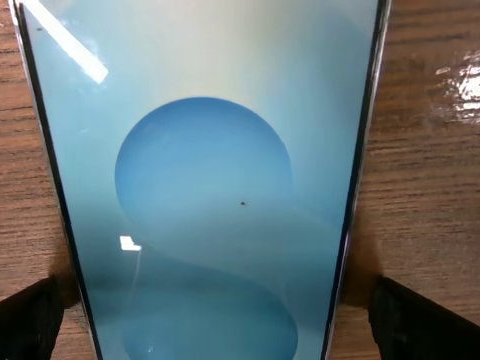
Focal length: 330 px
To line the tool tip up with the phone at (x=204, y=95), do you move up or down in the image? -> up
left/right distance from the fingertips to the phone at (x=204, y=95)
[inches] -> left 0.1 in
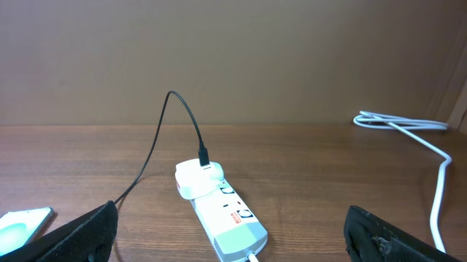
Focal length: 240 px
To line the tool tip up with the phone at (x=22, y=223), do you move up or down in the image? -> down
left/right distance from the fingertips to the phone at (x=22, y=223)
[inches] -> left 11.6 in
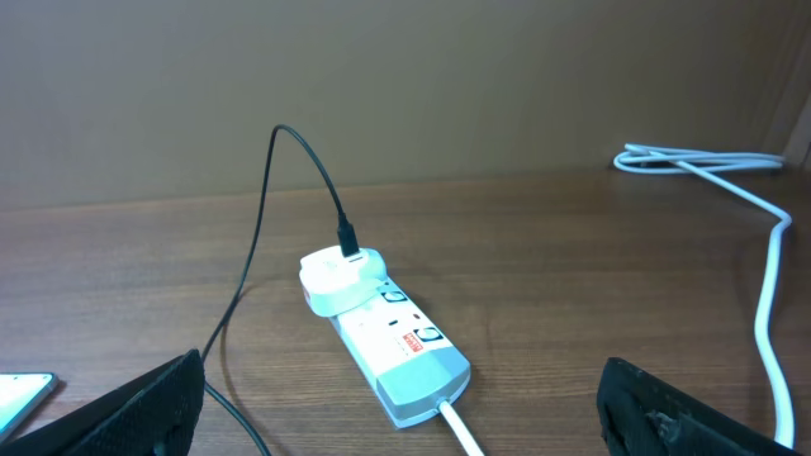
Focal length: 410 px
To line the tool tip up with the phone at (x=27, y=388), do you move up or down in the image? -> down
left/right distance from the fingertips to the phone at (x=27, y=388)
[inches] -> left 11.4 in
